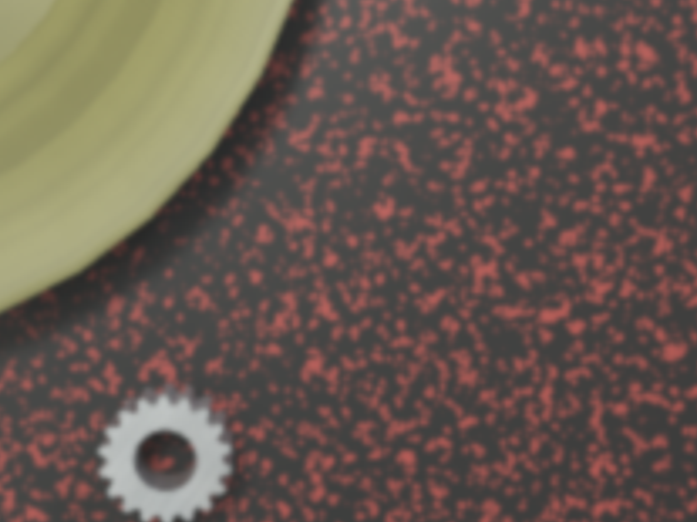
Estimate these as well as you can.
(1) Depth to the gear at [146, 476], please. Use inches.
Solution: 11.5 inches
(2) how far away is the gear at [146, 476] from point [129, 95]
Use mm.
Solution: 84 millimeters
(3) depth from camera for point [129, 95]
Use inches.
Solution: 11.0 inches
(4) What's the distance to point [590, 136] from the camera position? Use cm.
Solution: 30.1 centimeters
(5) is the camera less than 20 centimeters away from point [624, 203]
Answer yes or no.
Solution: no
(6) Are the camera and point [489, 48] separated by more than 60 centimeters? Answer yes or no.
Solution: no
